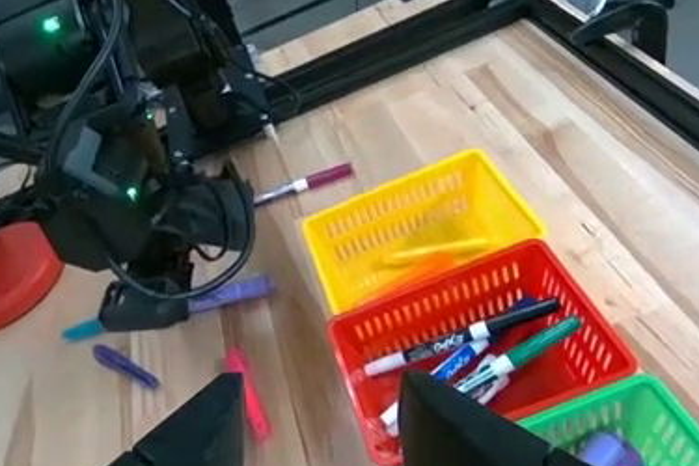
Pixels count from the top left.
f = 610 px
Input: How far left or right of the fingertips is the green basket located at (634, 409)?
(A) 0.184 m to the right (B) 0.184 m to the left
Output: A
Input: How far are the tips of the gripper jaws from the green marker located at (560, 330)?
(A) 0.177 m (B) 0.299 m
Output: B
Input: how much do we shift the wrist sideways to center the fingers on the red basket located at (468, 293)
(A) 0.124 m to the right (B) 0.124 m to the left
Output: A
Input: How far does the hand have to reach forward to get level with the red basket located at (468, 293)?
(A) 0.152 m (B) 0.288 m (C) 0.081 m (D) 0.043 m
Output: B
